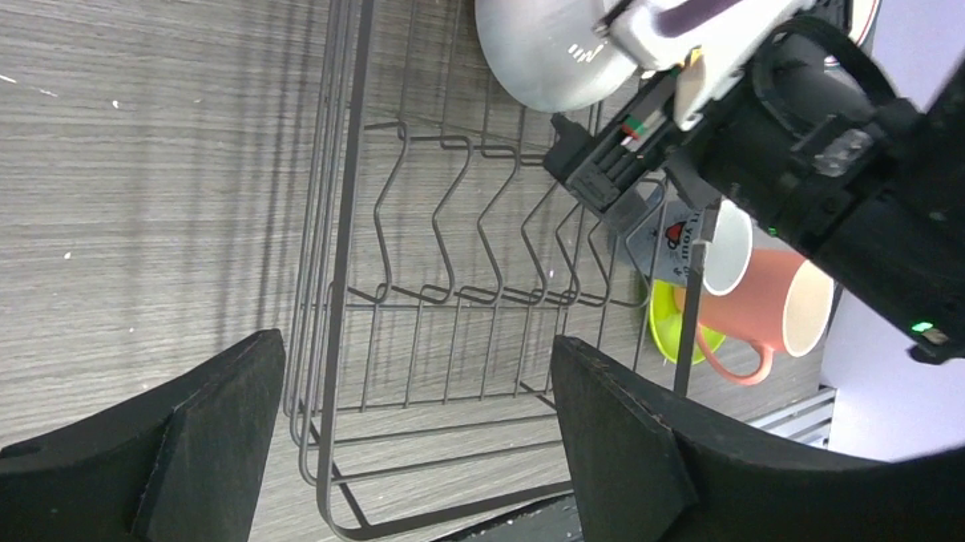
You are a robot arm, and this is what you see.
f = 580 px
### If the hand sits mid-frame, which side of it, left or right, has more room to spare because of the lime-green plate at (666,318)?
left

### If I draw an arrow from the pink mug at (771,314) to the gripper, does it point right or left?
left

